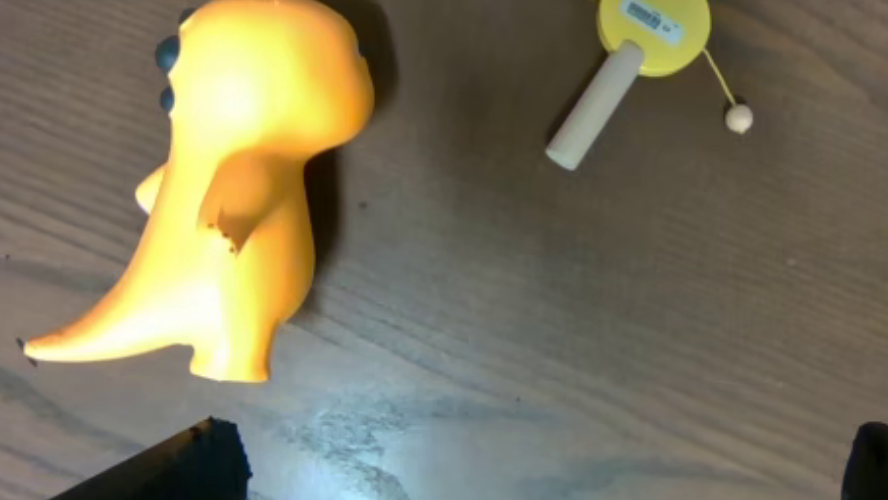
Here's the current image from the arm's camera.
Which image half, left or right, should the arm drop a lid in so it is on the other side from the yellow dinosaur?
Right

Sweeping left in the camera image, does the gripper travel toward or away from the yellow dinosaur?
Toward

